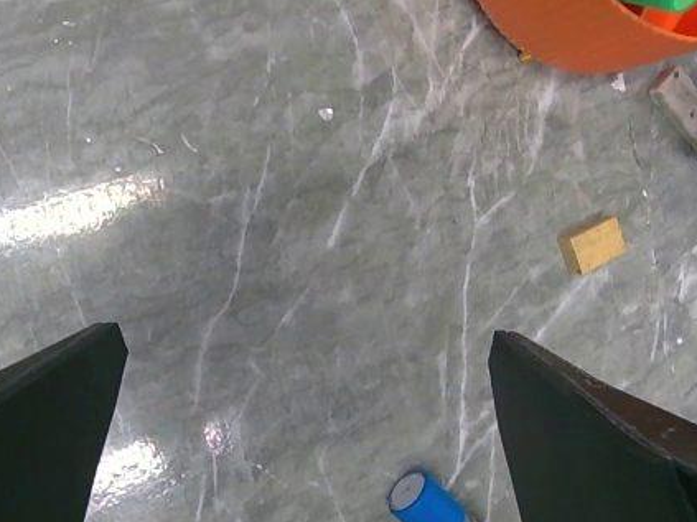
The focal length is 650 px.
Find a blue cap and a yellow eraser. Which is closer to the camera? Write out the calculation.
Blue cap: pixel (419, 501), depth ≈ 31.9 cm
Yellow eraser: pixel (590, 246), depth ≈ 35.5 cm
Compare the depths: 31.9 < 35.5
Closer to the camera: blue cap
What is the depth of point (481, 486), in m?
0.36
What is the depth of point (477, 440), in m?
0.36
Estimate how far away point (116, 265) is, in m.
0.30
